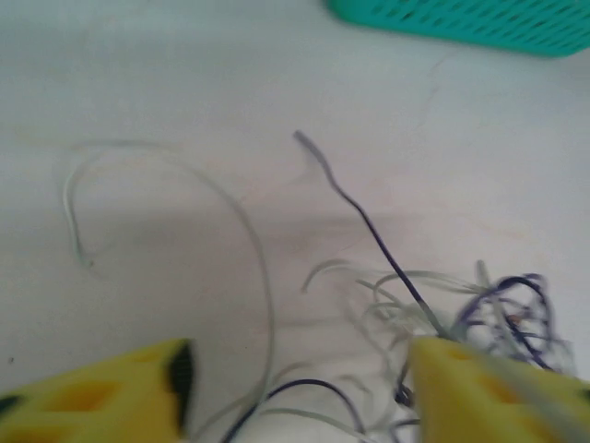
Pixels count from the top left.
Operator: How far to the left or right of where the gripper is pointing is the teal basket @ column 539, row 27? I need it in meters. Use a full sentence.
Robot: To line the gripper up with the teal basket @ column 539, row 27, it needs to move 0.146 meters right.
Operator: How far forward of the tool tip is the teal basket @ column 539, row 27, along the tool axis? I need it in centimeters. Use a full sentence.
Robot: Moving straight along its axis, the tool tip reaches the level of the teal basket @ column 539, row 27 after 18.0 centimeters.
